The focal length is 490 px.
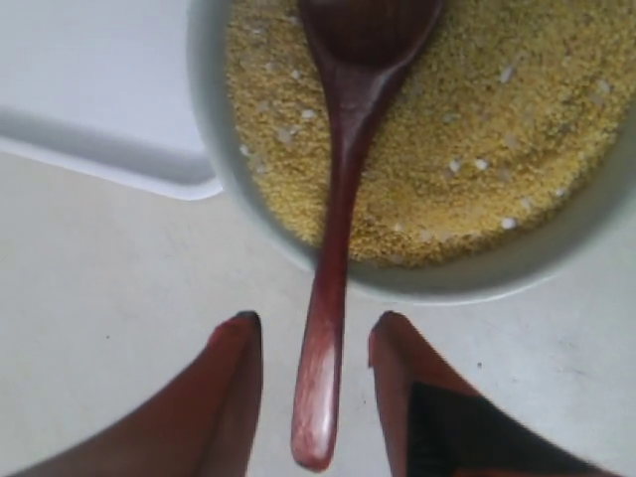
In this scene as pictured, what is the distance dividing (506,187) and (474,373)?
0.326 feet

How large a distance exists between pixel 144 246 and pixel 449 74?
164 millimetres

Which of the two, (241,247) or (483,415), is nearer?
(483,415)

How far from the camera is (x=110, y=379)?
26.2 cm

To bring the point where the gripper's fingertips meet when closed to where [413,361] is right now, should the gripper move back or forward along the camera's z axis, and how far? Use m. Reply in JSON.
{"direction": "back", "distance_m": 0.026}

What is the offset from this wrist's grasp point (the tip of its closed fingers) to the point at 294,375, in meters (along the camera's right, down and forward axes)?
(-0.012, 0.042, 0.108)

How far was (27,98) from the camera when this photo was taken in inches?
9.01

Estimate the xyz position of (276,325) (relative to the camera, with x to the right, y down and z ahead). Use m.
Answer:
(-0.018, 0.050, 0.223)

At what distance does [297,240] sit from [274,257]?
0.075 meters

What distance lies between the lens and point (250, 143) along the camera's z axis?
0.473 ft

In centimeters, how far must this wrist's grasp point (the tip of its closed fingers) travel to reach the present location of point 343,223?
3.6

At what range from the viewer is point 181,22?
0.647ft

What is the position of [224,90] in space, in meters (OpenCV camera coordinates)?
(-0.026, -0.036, 0.141)

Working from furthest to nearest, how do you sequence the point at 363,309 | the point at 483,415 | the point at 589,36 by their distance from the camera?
the point at 363,309 → the point at 589,36 → the point at 483,415

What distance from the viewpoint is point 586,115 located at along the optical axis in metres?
0.127

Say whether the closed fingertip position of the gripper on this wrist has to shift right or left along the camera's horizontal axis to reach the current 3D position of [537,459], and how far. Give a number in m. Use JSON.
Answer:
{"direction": "right", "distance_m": 0.027}

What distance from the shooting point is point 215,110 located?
0.137 meters

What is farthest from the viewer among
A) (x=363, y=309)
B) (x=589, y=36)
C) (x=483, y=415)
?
(x=363, y=309)

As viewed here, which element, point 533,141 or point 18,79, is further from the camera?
point 18,79

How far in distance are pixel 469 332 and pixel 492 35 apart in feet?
0.388

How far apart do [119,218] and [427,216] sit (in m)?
0.156

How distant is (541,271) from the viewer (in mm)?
129

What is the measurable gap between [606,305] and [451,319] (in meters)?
0.055

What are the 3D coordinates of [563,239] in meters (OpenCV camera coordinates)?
(0.065, 0.006, 0.130)

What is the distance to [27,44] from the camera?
22.1 centimetres

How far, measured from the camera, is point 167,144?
21.3 centimetres
